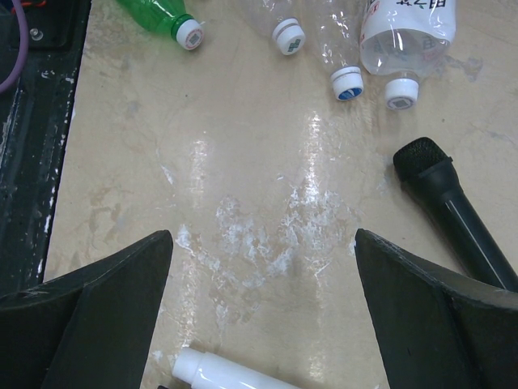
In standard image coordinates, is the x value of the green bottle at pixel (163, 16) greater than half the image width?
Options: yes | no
no
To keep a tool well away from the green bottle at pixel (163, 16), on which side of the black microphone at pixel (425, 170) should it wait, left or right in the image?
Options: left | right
right
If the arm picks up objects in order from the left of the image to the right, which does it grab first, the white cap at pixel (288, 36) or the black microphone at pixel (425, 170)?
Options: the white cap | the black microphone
the white cap
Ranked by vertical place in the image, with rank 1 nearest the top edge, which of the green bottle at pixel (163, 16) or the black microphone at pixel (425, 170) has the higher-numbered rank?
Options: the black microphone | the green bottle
the black microphone
